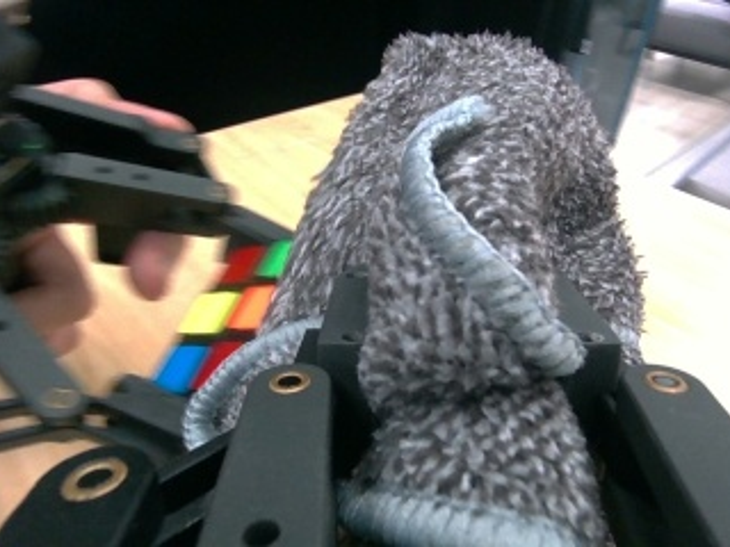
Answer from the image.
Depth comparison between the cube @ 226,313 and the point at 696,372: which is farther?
It's the point at 696,372.

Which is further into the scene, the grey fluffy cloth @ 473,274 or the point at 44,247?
The farther one is the point at 44,247.

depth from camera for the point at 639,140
It's about 80.3 inches away.

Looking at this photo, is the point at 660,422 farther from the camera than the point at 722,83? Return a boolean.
False

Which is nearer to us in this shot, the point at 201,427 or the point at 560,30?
The point at 201,427 is closer to the camera.

